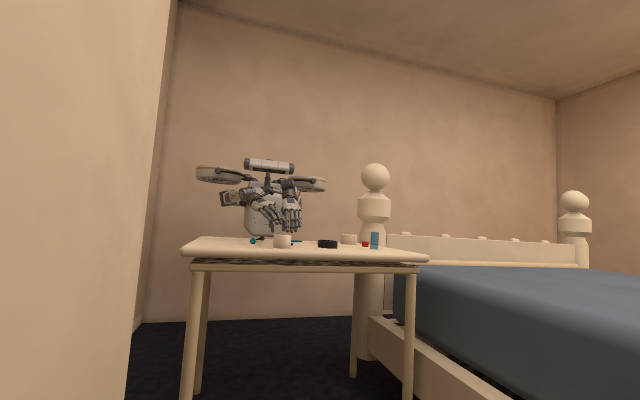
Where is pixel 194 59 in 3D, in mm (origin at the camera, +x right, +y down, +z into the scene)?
(-1093, -1223, 2478)

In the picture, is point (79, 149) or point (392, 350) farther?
point (392, 350)

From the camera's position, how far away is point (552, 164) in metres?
3.713

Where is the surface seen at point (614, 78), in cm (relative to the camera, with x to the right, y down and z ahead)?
(332.2, -137.0, 320.9)

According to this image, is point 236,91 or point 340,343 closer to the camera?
point 340,343

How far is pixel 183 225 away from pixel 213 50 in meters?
1.562

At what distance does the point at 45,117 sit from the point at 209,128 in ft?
7.968

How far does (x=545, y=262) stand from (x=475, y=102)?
2106 mm

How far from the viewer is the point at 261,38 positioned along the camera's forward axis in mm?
2668

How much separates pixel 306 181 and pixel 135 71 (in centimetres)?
147.9

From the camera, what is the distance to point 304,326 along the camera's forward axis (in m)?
2.377

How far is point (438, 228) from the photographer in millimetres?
3117

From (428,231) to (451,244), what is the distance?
1.292m

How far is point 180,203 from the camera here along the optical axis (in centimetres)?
236.8

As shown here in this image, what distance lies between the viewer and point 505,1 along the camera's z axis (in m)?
2.252

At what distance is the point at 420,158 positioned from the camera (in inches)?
122.36

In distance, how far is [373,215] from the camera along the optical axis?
1628 mm

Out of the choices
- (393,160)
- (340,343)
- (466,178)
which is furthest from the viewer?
(466,178)

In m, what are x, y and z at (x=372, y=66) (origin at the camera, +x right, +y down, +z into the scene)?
(0.555, -1.410, 3.005)

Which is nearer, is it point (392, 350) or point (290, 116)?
point (392, 350)

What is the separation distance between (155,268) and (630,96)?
5028 mm

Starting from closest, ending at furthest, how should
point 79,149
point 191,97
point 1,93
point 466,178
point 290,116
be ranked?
point 1,93 < point 79,149 < point 191,97 < point 290,116 < point 466,178

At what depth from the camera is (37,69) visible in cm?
21.7
